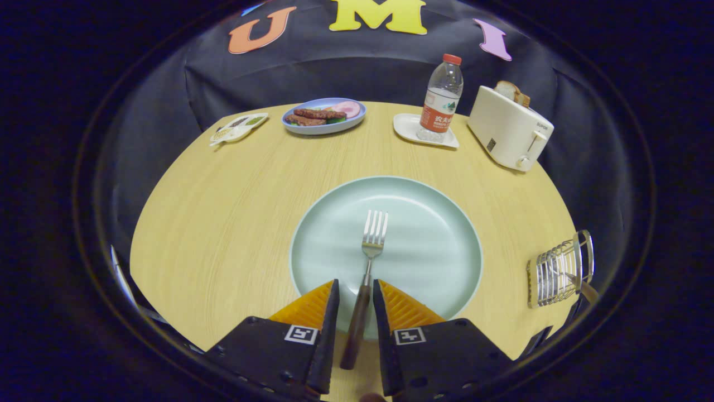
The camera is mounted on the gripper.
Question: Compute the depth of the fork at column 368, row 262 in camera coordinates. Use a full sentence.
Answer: The camera is separated from the fork at column 368, row 262 by 173 millimeters.

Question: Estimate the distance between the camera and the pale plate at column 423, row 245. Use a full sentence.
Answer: The distance between the lens and the pale plate at column 423, row 245 is 190 millimeters.

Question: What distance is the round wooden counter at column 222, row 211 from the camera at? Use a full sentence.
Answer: The depth at the round wooden counter at column 222, row 211 is 217 millimeters.

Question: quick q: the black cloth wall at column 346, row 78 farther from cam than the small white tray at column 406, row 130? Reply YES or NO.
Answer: YES

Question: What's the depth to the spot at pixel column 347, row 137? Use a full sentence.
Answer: Looking through the camera, the spot at pixel column 347, row 137 is about 340 millimeters away.

